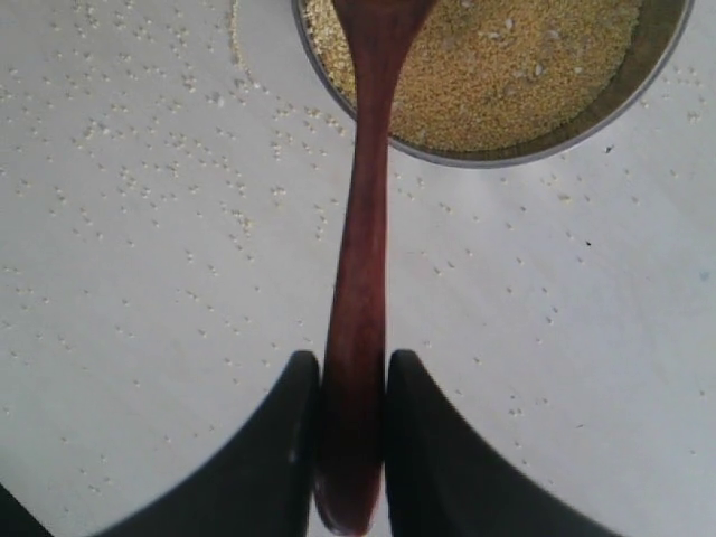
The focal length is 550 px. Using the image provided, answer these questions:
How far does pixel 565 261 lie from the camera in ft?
0.88

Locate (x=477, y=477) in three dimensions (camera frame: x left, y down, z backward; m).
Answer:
(-0.016, 0.030, -0.073)

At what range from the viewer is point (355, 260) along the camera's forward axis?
108 millimetres

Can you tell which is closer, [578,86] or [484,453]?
[484,453]

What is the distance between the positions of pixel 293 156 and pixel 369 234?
0.17 metres

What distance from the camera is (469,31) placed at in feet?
0.73

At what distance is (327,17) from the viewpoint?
0.677ft

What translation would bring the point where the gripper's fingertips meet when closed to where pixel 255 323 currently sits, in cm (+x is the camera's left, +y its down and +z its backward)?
(5.1, 0.8, -16.2)

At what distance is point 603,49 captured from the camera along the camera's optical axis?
21.3 cm

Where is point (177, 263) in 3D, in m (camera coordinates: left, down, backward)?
(0.090, 0.009, -0.280)

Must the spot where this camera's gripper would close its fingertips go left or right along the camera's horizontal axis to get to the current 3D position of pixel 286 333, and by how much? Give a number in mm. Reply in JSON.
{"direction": "left", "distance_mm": 35}

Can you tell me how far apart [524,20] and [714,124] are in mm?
111

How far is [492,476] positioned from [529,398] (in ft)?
0.73

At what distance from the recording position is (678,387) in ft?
0.90

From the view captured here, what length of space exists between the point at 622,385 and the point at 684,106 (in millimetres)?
136

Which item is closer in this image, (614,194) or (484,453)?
(484,453)

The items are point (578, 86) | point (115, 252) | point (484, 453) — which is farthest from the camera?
point (115, 252)

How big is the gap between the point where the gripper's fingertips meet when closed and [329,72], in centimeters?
12.8

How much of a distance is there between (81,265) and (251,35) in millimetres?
143

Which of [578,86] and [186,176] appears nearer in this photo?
[578,86]

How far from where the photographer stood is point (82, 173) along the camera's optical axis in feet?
0.90

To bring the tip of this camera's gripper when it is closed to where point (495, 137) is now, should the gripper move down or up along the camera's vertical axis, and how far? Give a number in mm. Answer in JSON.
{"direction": "up", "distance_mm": 74}

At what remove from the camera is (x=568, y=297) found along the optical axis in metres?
0.27

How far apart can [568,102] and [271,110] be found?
134mm

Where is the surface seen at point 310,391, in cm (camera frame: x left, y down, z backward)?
(0.8, 2.6, -9.7)

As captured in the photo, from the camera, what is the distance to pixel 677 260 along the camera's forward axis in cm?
26.6

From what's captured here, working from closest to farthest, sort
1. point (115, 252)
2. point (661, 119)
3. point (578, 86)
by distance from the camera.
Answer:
point (578, 86), point (661, 119), point (115, 252)
